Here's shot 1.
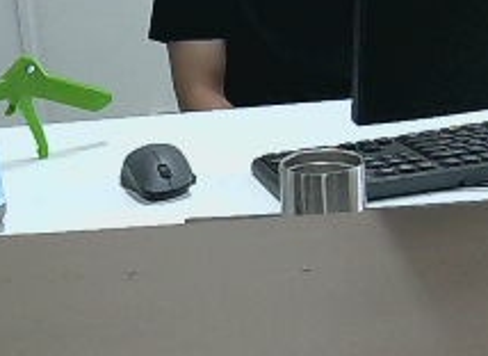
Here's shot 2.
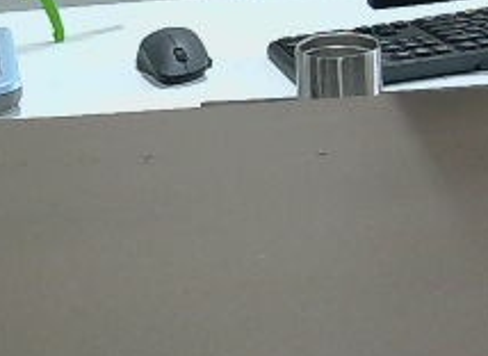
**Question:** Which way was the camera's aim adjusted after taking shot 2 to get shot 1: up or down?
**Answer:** Up.

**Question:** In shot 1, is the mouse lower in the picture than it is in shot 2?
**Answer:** Yes.

